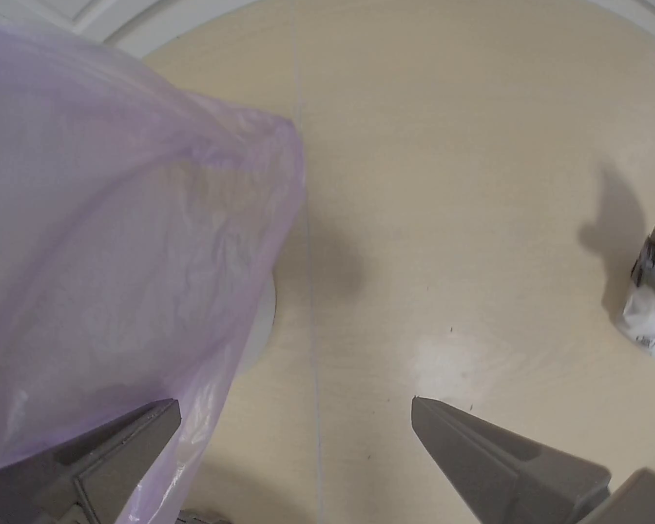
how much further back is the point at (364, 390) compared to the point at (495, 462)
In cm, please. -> 16.4 cm.
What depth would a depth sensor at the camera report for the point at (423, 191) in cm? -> 22.2 cm.
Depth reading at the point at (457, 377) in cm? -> 19.7 cm.
